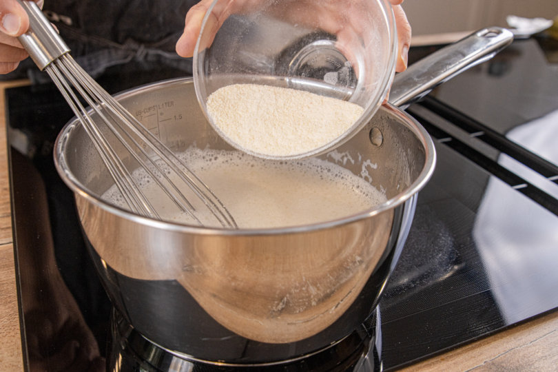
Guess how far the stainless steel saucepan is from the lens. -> Approximately 32cm
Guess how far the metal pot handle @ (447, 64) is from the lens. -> Approximately 47cm
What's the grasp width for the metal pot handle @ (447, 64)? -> Approximately 2cm
